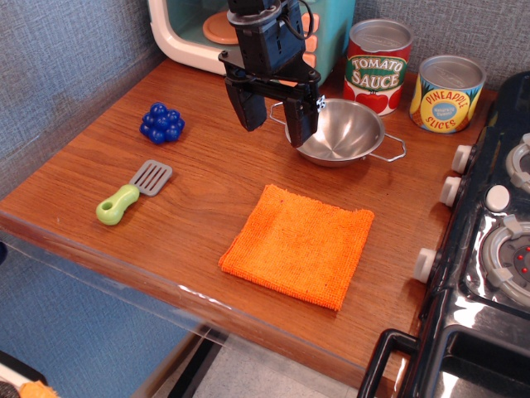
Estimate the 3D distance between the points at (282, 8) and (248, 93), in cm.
8.4
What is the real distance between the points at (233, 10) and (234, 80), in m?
0.07
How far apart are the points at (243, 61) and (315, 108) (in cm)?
7.4
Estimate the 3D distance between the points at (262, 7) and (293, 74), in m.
0.05
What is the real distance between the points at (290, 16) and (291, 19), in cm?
0.2
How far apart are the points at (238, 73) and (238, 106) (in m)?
0.03
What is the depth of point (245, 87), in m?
0.42
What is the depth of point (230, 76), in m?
0.42
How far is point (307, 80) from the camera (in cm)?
36.4
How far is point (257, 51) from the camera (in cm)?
37.2
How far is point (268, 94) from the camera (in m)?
0.41
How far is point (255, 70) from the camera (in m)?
0.39
